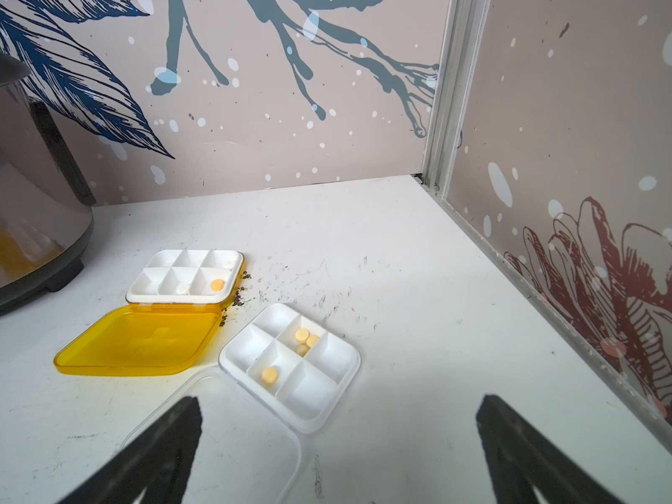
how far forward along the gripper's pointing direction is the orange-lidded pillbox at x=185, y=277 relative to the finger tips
17 centimetres or so.
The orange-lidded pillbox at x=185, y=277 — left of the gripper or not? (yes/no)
Yes
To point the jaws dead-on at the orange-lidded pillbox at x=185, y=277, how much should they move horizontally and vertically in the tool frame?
The gripper should go 15 centimetres to the left and 6 centimetres down.
